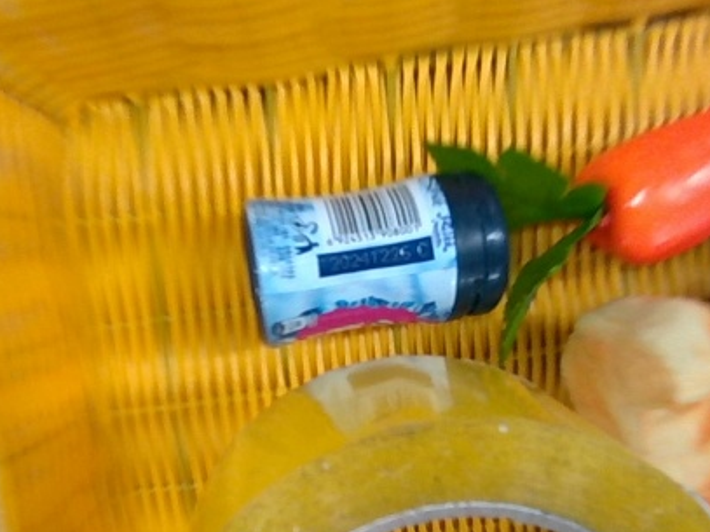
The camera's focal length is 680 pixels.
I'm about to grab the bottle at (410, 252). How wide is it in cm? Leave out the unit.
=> 4.2
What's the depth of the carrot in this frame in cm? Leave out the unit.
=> 21.1
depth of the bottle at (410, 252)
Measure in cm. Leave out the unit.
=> 20.1
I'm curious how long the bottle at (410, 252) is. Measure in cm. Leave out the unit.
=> 7.7
